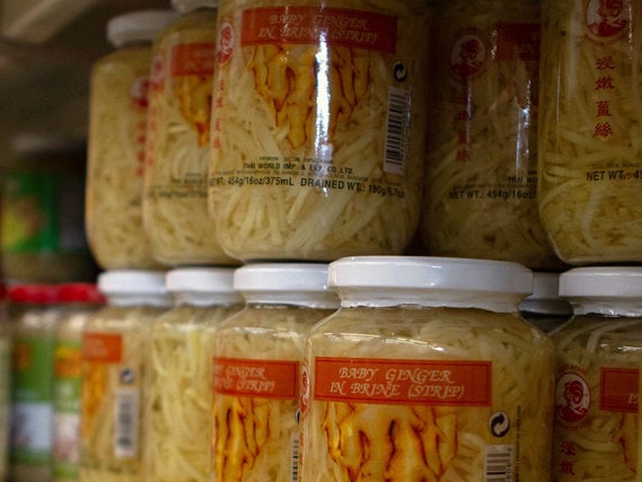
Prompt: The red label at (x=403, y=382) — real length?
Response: I'd say 0.057 m.

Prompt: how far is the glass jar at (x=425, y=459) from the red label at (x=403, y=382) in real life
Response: About 0.026 m apart.

